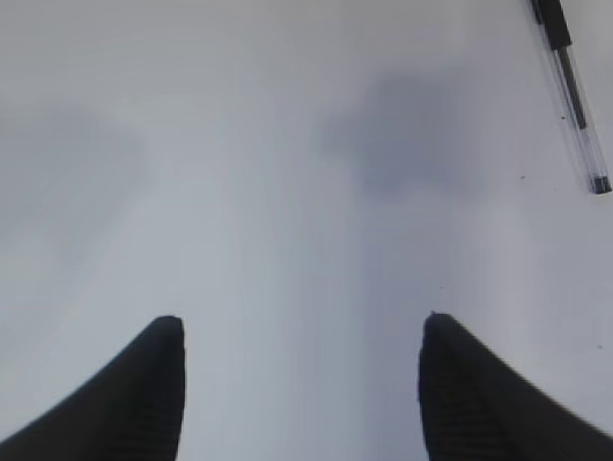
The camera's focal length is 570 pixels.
Prompt: Point (335, 271) to point (165, 294), how far? Measure in mm.
Response: 91mm

Prompt: Please estimate how far point (303, 162) lies from point (263, 88). Measure in mm.
Response: 46mm

Prompt: Judge whether point (558, 251) lies more than 200mm away from the camera. Write 1 for yes and 0 for no.
Response: 1

Prompt: Point (389, 155) is how far from the camera? Measure in mm.
Response: 310mm

Prompt: Give the depth of point (516, 30) relative to the camera. Measure in mm.
Response: 316mm

Prompt: Tell me the distance from the camera to point (263, 88). Measure in mm.
Response: 304mm

Prompt: i need the depth for point (165, 294)
Measure in mm.
Response: 300mm

